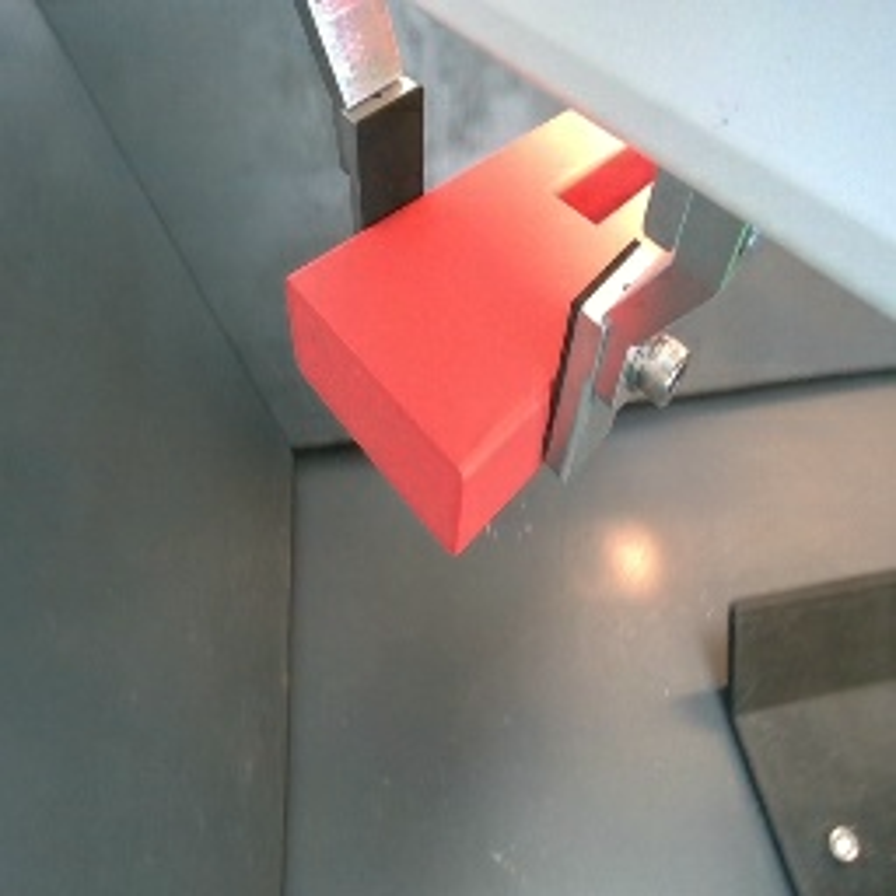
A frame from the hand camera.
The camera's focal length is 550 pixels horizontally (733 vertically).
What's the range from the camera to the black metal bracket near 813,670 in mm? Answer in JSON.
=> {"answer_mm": 254}
